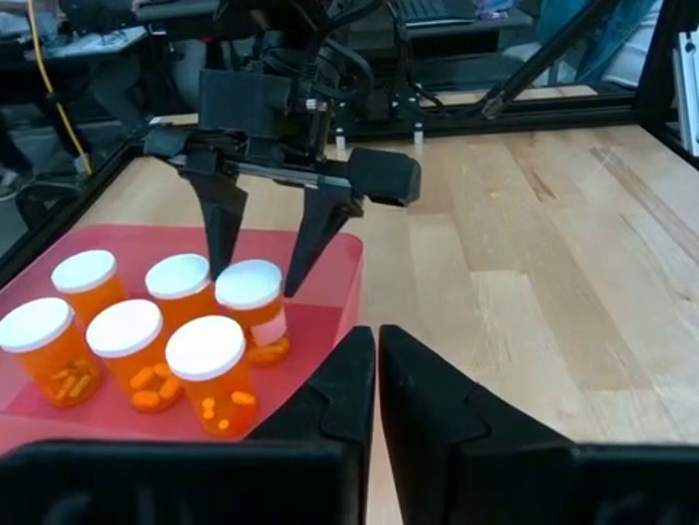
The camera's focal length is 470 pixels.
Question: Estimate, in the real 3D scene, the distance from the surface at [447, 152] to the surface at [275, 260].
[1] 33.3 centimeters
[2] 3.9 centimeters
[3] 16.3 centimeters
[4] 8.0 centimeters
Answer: [1] 33.3 centimeters

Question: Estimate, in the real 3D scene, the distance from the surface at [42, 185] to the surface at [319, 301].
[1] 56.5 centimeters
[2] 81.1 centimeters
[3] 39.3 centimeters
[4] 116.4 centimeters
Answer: [3] 39.3 centimeters

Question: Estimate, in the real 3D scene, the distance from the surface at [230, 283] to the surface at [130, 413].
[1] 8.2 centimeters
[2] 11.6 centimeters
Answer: [2] 11.6 centimeters

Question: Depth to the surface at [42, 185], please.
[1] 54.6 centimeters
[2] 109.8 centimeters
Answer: [1] 54.6 centimeters

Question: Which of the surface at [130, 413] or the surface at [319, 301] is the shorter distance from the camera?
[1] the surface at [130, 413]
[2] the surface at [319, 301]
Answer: [1] the surface at [130, 413]

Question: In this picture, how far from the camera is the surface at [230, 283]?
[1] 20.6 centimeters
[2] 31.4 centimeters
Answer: [2] 31.4 centimeters

